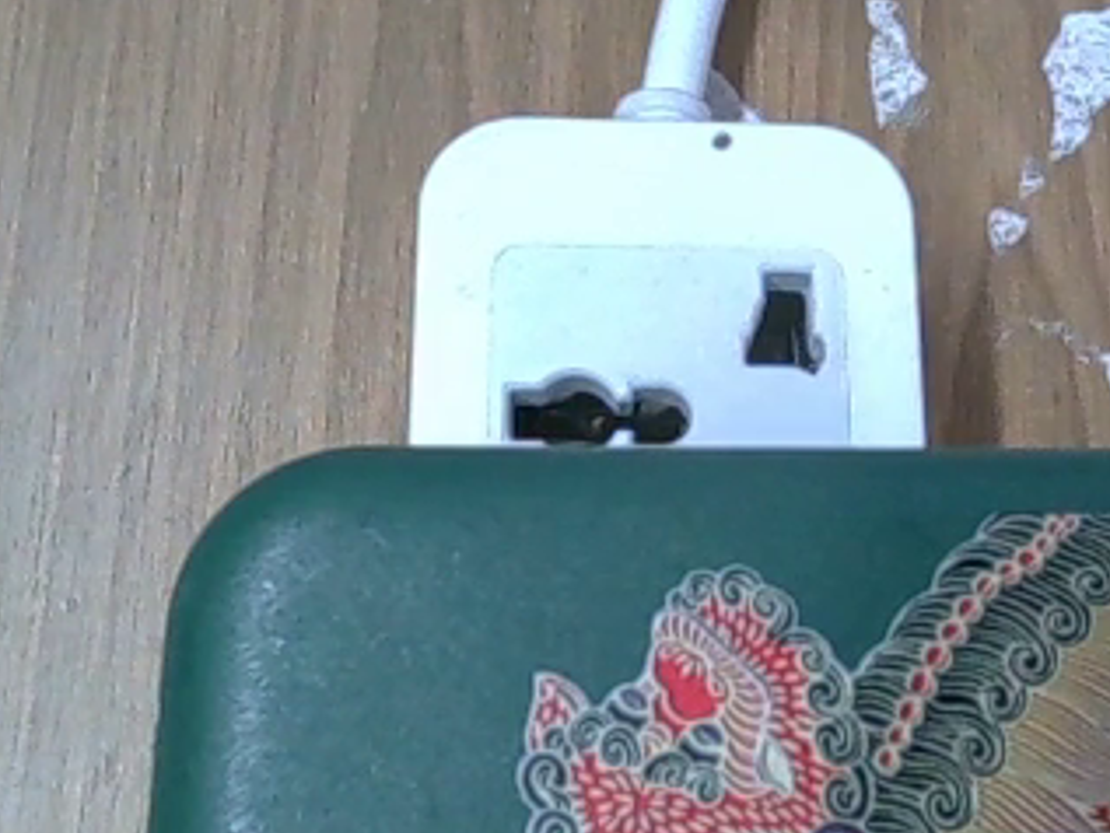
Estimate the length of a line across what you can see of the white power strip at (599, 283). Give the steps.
Physical size: about 4.8 cm
Edge pixels: (418, 283), (915, 283)
Size in pixels = 915 - 418 = 497 px
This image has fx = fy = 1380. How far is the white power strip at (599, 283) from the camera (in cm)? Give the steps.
Depth = focal length * physical size / size in pixels = 1380 * 4.8 / 497 = 13.3 cm
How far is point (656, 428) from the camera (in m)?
0.13
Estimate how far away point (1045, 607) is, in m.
0.06
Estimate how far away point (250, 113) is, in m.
0.17
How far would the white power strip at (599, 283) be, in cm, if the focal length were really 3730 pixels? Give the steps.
Depth = focal length * physical size / size in pixels = 3730 * 4.8 / 497 = 36.0 cm
